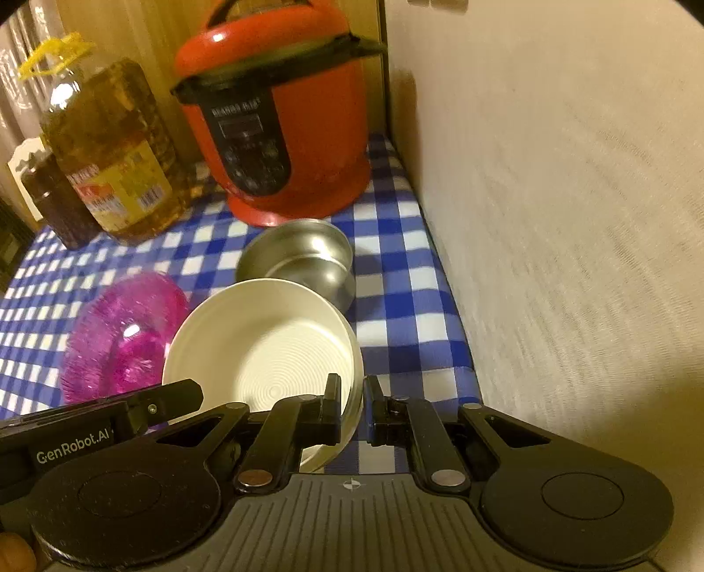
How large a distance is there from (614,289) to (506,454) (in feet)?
0.267

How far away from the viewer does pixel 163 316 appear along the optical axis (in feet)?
0.927

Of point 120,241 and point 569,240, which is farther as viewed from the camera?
point 120,241

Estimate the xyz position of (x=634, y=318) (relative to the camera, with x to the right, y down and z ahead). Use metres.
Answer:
(0.099, 0.005, 0.083)

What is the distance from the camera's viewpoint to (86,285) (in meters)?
0.396

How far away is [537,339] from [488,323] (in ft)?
0.237

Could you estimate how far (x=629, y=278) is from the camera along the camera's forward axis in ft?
0.277

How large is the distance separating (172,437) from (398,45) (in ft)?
1.532

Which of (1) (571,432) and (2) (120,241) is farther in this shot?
(2) (120,241)

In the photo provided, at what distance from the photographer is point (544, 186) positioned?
131mm

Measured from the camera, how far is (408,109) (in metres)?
0.366

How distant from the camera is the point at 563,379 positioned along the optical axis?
0.135 m

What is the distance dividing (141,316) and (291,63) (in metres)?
0.305

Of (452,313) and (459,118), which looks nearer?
(459,118)

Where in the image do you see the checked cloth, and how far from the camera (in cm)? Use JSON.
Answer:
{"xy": [396, 282], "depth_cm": 32.8}

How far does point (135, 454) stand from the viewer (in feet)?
0.181

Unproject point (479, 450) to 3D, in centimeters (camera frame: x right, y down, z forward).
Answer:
(3.1, 3.5, 7.0)

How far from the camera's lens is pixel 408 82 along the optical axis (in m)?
0.336
